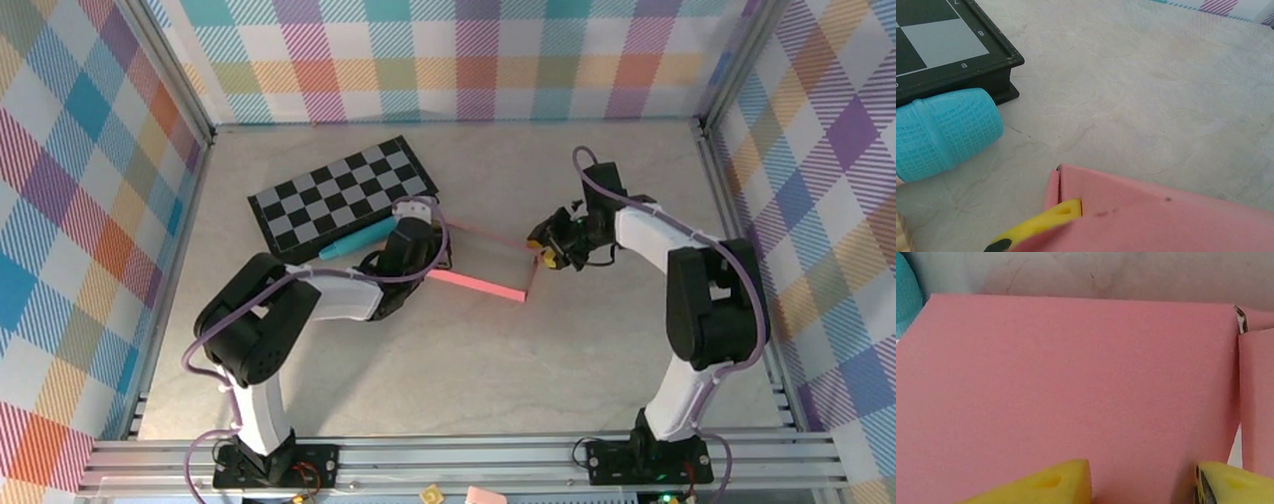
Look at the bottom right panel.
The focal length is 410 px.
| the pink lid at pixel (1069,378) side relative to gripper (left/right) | left |
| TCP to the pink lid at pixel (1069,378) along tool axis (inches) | 1.7 |
